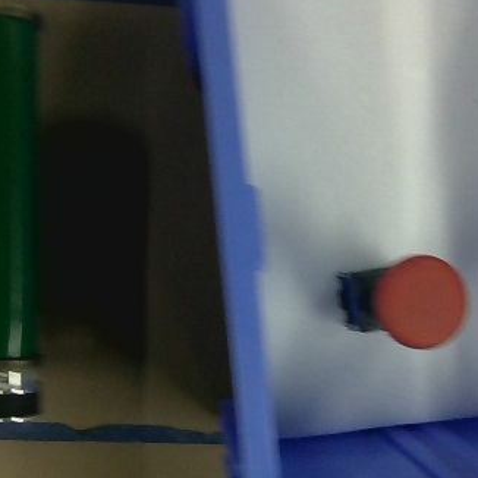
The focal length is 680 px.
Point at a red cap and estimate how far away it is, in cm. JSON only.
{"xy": [421, 299], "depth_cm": 30.2}
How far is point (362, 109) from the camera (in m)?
0.351
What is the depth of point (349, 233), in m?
0.353
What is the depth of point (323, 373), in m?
0.356
